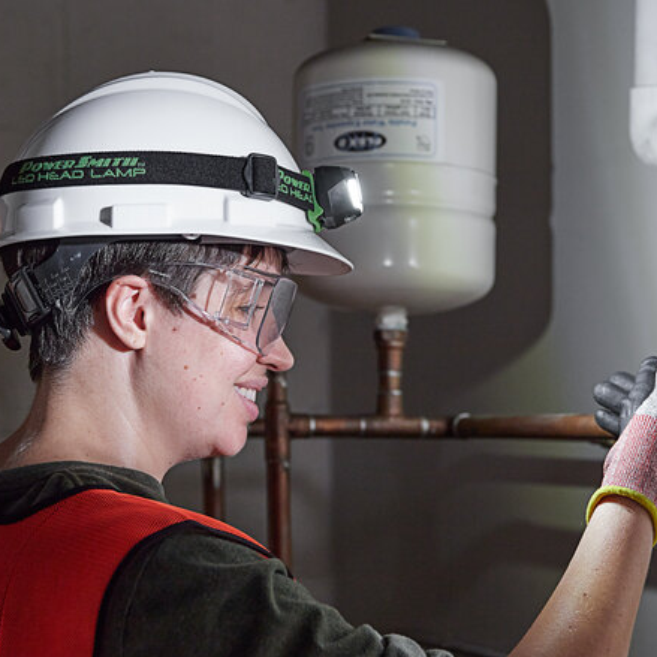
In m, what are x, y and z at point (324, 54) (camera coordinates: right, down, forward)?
(-0.01, -0.42, 1.83)

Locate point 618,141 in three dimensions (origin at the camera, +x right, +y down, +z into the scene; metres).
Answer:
(0.45, -0.29, 1.80)

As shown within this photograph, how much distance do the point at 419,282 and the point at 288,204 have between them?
723 mm

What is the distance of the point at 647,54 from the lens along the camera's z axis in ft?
5.32

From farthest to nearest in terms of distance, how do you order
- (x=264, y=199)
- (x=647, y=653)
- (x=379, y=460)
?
(x=379, y=460), (x=647, y=653), (x=264, y=199)

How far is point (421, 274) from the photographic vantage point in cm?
178

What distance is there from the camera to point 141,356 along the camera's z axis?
956mm

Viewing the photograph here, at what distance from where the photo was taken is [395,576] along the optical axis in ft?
8.06

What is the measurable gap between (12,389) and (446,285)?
39.5 inches

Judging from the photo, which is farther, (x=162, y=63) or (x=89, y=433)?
(x=162, y=63)

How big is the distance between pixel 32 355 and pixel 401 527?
1.52 meters

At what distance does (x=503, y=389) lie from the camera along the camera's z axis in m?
2.11

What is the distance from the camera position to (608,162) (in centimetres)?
183

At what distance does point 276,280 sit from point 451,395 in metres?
1.24

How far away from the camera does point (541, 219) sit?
202cm

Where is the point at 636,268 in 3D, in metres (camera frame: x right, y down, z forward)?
(0.46, -0.09, 1.76)

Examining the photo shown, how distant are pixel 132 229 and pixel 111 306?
8 centimetres

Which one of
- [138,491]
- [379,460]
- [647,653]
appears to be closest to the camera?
[138,491]

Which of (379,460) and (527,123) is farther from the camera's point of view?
(379,460)

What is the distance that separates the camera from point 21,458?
925 mm

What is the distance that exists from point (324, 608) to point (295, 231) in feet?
1.34

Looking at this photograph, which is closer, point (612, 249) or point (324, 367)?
point (612, 249)

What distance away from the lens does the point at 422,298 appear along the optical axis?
1.83m
